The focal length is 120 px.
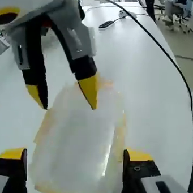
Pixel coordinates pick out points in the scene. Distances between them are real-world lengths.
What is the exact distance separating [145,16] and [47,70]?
734 millimetres

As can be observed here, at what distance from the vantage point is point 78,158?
183 millimetres

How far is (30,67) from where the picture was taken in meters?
0.13

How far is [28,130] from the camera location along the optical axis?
242 mm

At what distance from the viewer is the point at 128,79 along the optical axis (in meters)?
0.29

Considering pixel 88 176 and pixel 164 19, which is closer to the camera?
pixel 88 176

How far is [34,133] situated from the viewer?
0.774 feet

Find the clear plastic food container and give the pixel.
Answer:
(77, 141)

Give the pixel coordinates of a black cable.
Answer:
(164, 51)

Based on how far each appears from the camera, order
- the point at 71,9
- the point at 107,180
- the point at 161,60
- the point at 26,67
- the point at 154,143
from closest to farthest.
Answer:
the point at 71,9
the point at 26,67
the point at 107,180
the point at 154,143
the point at 161,60

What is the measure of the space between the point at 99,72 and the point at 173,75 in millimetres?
211

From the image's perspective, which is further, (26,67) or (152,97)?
(152,97)

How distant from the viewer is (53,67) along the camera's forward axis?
396mm

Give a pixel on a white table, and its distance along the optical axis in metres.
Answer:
(145, 68), 0.309 metres

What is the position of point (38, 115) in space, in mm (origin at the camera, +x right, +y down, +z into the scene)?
(-140, 48, 267)

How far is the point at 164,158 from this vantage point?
163 mm

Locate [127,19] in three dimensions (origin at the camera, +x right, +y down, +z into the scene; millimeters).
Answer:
(215, -472, 621)

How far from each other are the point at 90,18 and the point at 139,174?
957mm

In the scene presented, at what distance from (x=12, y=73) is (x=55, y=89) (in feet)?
1.08

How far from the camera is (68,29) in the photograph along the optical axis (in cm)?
10.4
